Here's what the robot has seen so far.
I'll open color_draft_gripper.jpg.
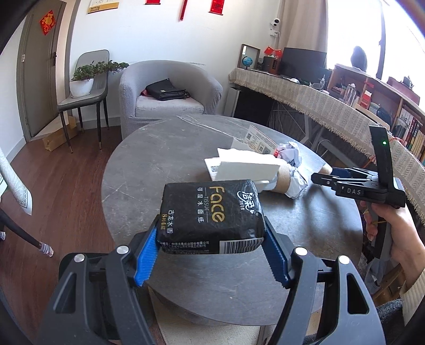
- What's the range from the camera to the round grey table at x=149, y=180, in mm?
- 201 millimeters
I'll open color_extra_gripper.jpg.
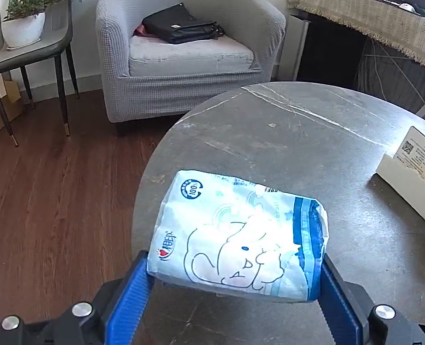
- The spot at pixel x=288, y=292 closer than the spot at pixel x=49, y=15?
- yes
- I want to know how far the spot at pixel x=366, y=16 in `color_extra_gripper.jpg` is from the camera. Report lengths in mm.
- 904 millimeters
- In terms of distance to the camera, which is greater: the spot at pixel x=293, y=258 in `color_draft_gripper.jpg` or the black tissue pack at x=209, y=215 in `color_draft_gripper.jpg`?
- the black tissue pack at x=209, y=215 in `color_draft_gripper.jpg`
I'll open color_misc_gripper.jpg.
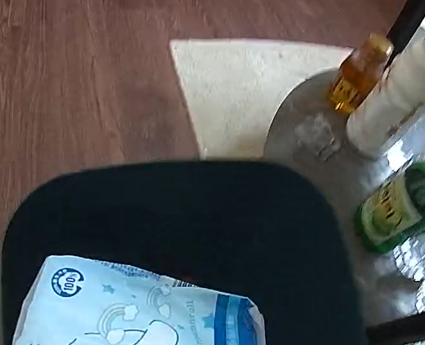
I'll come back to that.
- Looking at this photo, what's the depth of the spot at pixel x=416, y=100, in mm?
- 384 millimeters
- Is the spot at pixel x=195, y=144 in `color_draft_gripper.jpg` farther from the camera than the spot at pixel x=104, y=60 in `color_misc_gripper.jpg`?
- no
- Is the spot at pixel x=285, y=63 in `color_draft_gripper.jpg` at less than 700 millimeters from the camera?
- no
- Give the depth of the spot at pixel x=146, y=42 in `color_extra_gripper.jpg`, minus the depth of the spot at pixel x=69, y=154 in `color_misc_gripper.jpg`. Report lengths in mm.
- 466 millimeters
